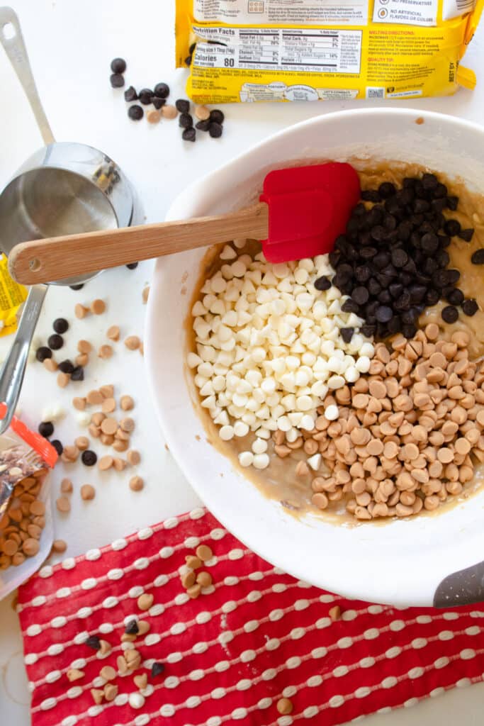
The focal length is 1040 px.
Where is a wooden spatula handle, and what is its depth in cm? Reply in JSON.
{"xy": [130, 245], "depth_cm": 66.3}
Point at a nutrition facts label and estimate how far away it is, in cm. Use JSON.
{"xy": [280, 50], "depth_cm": 75.7}
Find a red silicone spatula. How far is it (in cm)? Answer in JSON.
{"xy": [273, 220], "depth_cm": 71.1}
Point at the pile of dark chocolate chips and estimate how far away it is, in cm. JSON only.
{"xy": [399, 258], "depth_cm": 72.4}
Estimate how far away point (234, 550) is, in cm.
78.3
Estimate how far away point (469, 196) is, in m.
0.73
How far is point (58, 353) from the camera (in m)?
0.80
